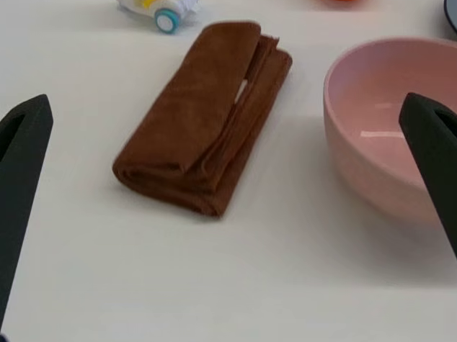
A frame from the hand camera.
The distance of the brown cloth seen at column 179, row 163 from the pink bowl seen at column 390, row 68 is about 17.9 centimetres.
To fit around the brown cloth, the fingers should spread 8.3 centimetres.
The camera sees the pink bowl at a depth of 35.4 centimetres.
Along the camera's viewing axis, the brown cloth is 30.8 centimetres out.
